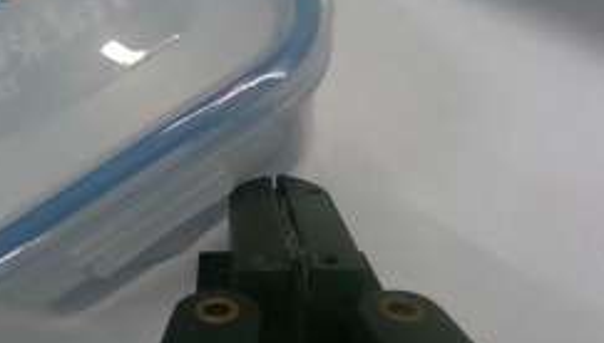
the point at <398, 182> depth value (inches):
5
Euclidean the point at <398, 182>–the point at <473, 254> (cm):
2
